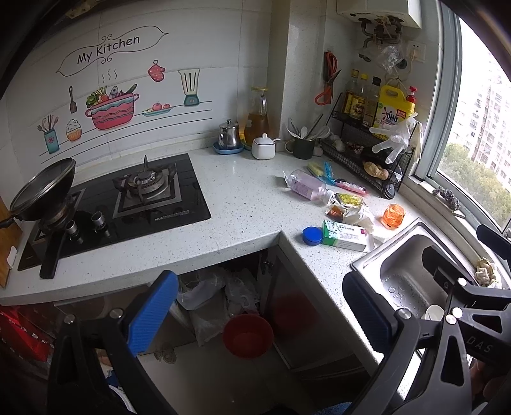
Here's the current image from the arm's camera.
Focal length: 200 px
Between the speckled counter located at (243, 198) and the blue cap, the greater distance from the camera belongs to the speckled counter.
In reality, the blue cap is 4.8 cm wide.
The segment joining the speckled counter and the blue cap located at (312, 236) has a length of 21.7 cm.
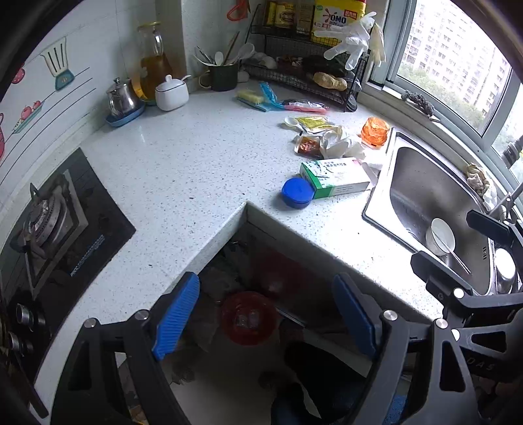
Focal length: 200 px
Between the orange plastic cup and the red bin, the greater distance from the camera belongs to the red bin.
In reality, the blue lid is 4.5 cm wide.
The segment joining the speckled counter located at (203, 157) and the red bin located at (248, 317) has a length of 73.4 cm.
